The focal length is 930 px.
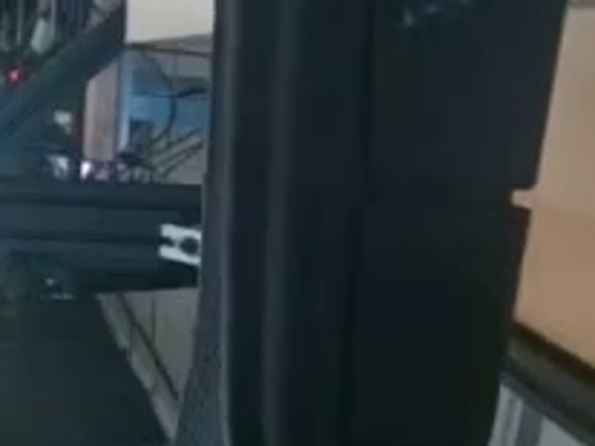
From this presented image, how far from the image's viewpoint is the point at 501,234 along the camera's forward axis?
7.8 cm

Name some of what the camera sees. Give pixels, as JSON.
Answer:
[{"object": "dark band", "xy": [357, 395]}]

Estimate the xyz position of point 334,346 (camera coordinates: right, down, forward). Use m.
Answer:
(0.003, 0.010, 0.077)

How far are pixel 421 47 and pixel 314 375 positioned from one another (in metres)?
0.028

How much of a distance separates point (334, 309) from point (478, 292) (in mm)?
12

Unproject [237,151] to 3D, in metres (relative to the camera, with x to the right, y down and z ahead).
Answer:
(-0.005, -0.006, 0.078)

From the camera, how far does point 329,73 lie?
7.4 centimetres

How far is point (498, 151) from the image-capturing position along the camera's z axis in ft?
0.252

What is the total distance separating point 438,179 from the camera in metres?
0.077

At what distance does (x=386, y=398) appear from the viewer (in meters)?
0.078

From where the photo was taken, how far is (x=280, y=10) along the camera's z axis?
0.245ft

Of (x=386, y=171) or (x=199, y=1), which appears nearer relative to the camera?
(x=386, y=171)

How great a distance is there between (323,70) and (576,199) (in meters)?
0.295

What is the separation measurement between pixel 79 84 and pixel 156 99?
4.114 feet

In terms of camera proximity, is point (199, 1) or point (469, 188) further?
point (199, 1)

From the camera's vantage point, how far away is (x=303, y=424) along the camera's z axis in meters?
0.078

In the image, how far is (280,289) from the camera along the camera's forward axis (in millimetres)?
77
